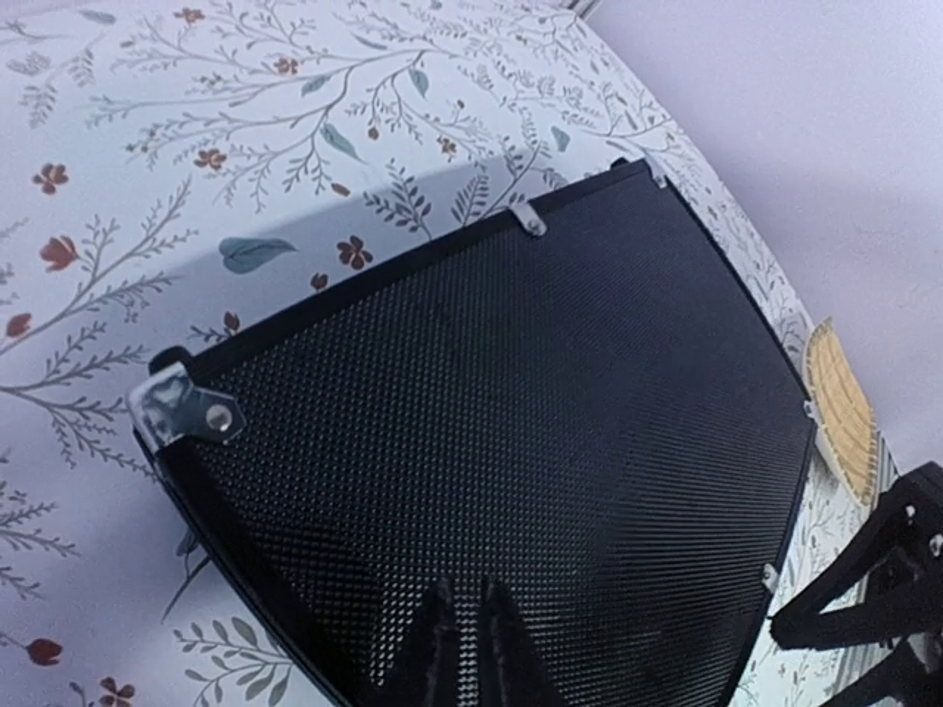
With respect to the gripper tips, the lateral displacement of the lid @ (501, 427) is 0.009 metres to the right.
Looking down the gripper's axis, the fingertips are behind the lid @ (501, 427) by 0.055 metres.
